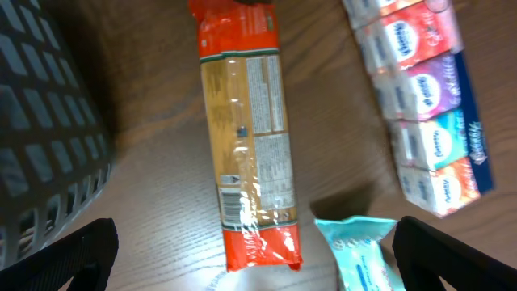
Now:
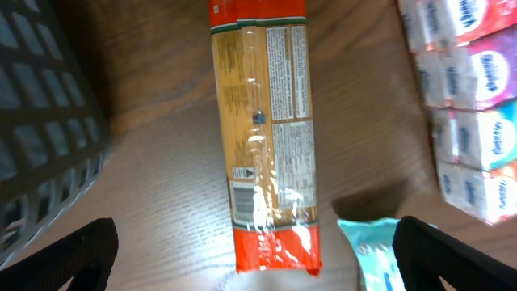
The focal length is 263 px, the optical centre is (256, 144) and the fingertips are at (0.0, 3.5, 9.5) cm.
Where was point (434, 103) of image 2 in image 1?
[390, 116]
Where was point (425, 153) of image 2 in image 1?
[387, 159]
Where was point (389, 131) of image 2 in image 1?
[355, 141]
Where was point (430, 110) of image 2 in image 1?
[388, 122]
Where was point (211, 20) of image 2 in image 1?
[200, 52]
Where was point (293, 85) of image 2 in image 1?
[270, 104]
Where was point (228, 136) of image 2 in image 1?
[216, 148]
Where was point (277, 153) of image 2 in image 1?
[259, 162]
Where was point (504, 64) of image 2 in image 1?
[435, 84]
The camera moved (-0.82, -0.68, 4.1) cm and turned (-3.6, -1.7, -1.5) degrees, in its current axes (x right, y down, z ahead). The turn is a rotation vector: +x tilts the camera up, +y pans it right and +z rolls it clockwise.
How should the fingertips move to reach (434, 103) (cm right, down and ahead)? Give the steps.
Match in image 1: (390, 116)
Lens distortion: small
With the camera's turn undone = (390, 116) rotated by (3.6, 1.7, 1.5) degrees = (402, 102)
Disparity in x = 402 - 434 = -32 px
Pixels from centre = 402 - 256 = 146 px
Depth = (focal length · move right - pixels from centre · move ahead) / disparity = (263 · (-0.82) - 146 · 4.1) / (-32) = (-215.66 - 598.6) / (-32) = -814.26 / (-32) = 25.4 cm
Right of the camera ≈ 17.4 cm
Down from the camera ≈ -4.1 cm
From the fingertips = (right, down, depth) - fingertips = (17.4, -4.1, 25.4) - (0.0, 3.5, 9.5) = (17.4, -7.6, 15.9) cm
Between the fingers? no
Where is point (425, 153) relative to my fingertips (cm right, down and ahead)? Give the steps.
Match in image 1: (387, 159)
Lens distortion: small
With the camera's turn undone = (387, 159) rotated by (3.6, 1.7, 1.5) degrees = (396, 146)
Disparity in x = 396 - 425 = -29 px
Pixels from centre = 396 - 256 = 140 px
Depth = (focal length · move right - pixels from centre · move ahead) / disparity = (263 · (-0.82) - 140 · 4.1) / (-29) = (-215.66 - 574) / (-29) = -789.66 / (-29) = 27.2 cm
Right of the camera ≈ 17.7 cm
Down from the camera ≈ 0.9 cm
From the fingertips = (right, down, depth) - fingertips = (17.7, 0.9, 27.2) - (0.0, 3.5, 9.5) = (17.7, -2.6, 17.7) cm
Between the fingers? no
